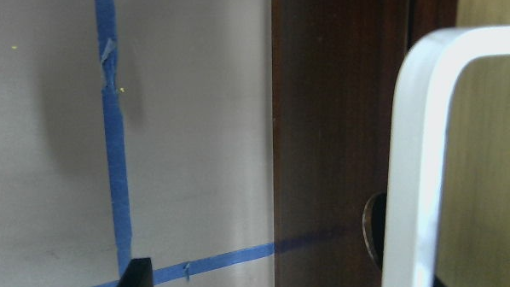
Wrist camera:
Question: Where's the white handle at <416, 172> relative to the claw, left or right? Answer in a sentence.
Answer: Relative to the gripper, the white handle at <416, 172> is on the right.

